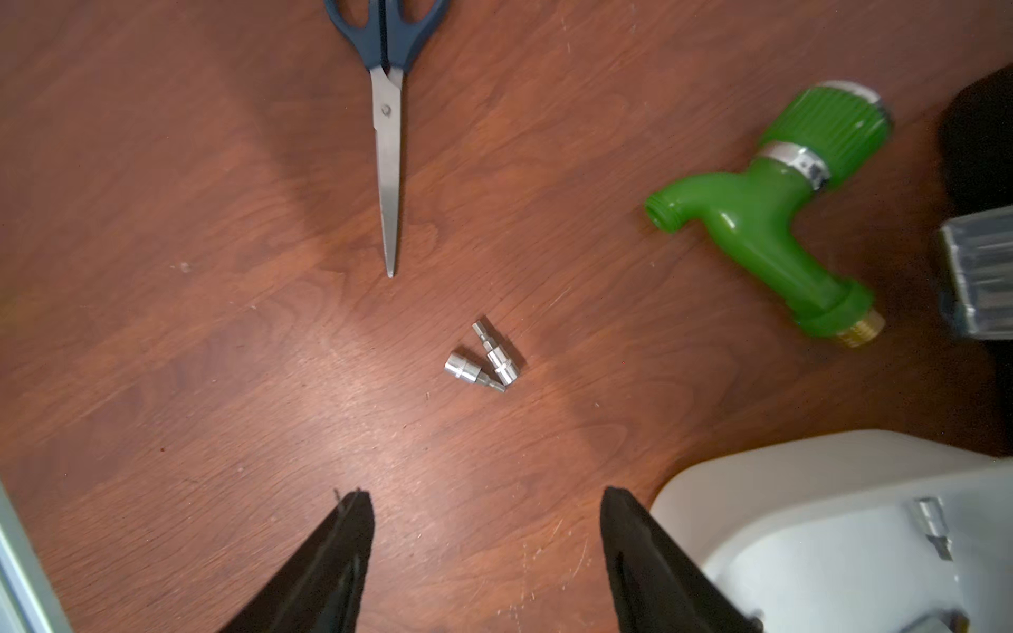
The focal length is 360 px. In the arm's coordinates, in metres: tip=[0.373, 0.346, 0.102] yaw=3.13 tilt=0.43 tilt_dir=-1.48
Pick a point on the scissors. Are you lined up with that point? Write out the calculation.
Scissors: pixel (388, 42)
Going straight down, the gripper lands at: (499, 407)
Error right in the image ≈ -0.056 m
Error up in the image ≈ 0.172 m
Image right, in the arm's axes = (cos(yaw), sin(yaw)) = (cos(3.13), sin(3.13)) = (-1.000, 0.012)
Image up, in the arm's axes = (-sin(yaw), cos(yaw)) = (-0.012, -1.000)
Move = error right · image right + error up · image up = -0.056 · (-1.000, 0.012) + 0.172 · (-0.012, -1.000) = (0.054, -0.173) m
Target = tip + move = (0.373, 0.346) + (0.054, -0.173) = (0.427, 0.173) m
Distance to move = √(0.054² + (-0.173)²) = 0.181 m
Lined up (within 0.02 m)? 0.181 ≥ 0.02, so no
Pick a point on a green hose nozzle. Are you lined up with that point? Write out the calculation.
Green hose nozzle: pixel (831, 128)
Going straight down, the gripper lands at: (499, 407)
Error right in the image ≈ 0.133 m
Error up in the image ≈ 0.119 m
Image right, in the arm's axes = (cos(yaw), sin(yaw)) = (cos(3.13), sin(3.13)) = (-1.000, 0.012)
Image up, in the arm's axes = (-sin(yaw), cos(yaw)) = (-0.012, -1.000)
Move = error right · image right + error up · image up = 0.133 · (-1.000, 0.012) + 0.119 · (-0.012, -1.000) = (-0.134, -0.117) m
Target = tip + move = (0.373, 0.346) + (-0.134, -0.117) = (0.239, 0.229) m
Distance to move = √((-0.134)² + (-0.117)²) = 0.178 m
Lined up (within 0.02 m)? 0.178 ≥ 0.02, so no
